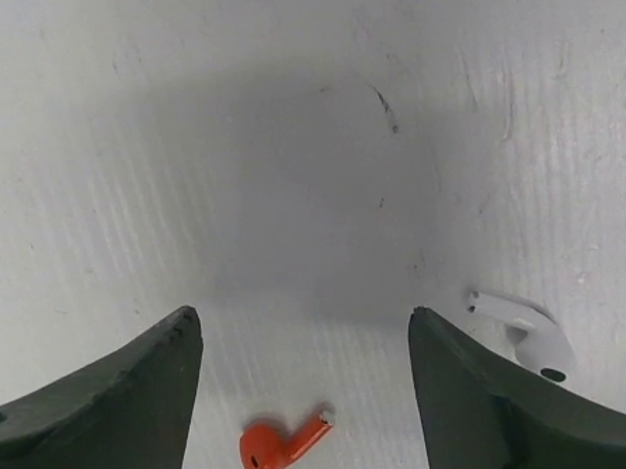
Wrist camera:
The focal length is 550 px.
Depth-wise, of pixel [235, 13] and pixel [148, 392], the nearer is pixel [148, 392].
Measured from the camera, pixel [162, 277] is 6.6 inches away.
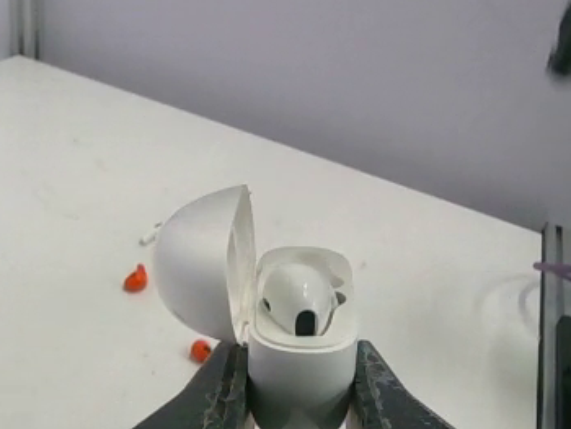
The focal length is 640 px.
Depth-wise, of pixel [121, 77] and pixel [336, 351], the nearer is pixel [336, 351].
Measured from the camera, pixel [470, 229] is 27.6 inches away.
